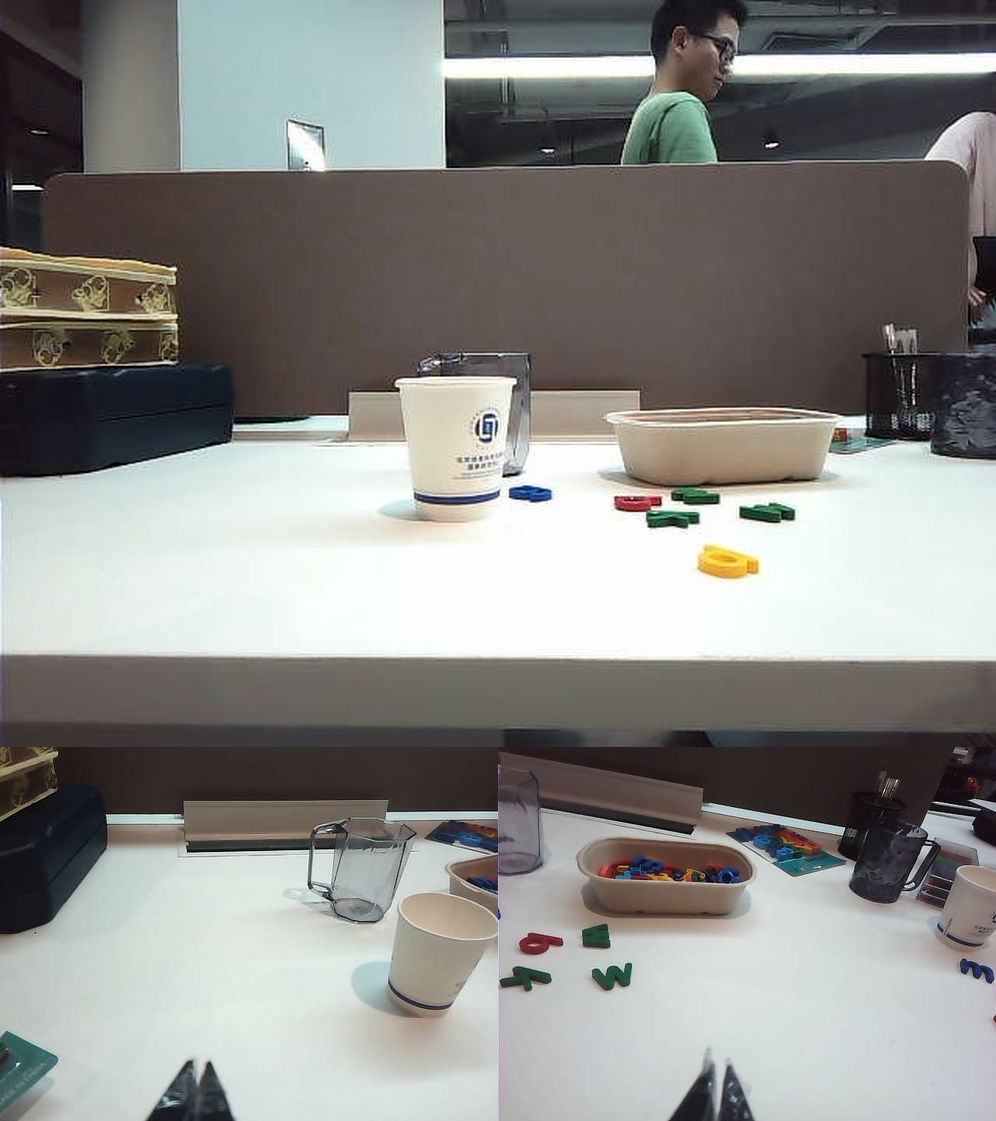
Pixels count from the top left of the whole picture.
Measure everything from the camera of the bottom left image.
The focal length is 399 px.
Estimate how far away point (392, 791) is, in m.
0.756
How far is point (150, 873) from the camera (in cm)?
55.1
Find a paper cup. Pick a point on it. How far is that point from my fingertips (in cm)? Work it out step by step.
Where the fingertips would meet: at (197, 1077), depth ~ 9.5 cm
Paper cup: at (440, 956), depth ~ 29.5 cm
Ahead = object depth - fingertip depth = 29.5 - 9.5 = 20.0 cm
Right of the fingertips ~ 15.9 cm
Down from the fingertips ~ -0.9 cm
Total distance = sqrt(ahead**2 + right**2 + down**2) = sqrt(20.0**2 + 15.9**2 + (-0.9)**2) = 25.6 cm
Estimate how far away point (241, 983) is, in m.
0.363
